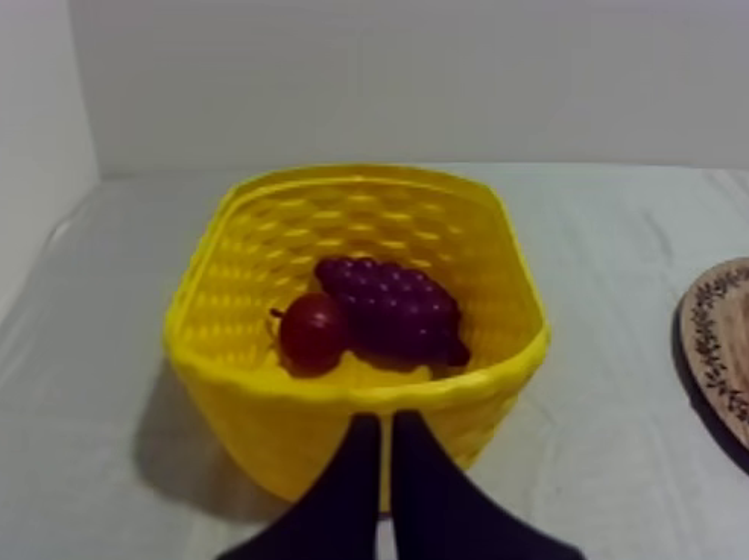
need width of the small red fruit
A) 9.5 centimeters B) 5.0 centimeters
B) 5.0 centimeters

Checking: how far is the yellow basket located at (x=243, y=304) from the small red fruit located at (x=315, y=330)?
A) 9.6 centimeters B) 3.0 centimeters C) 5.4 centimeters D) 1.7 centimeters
C) 5.4 centimeters

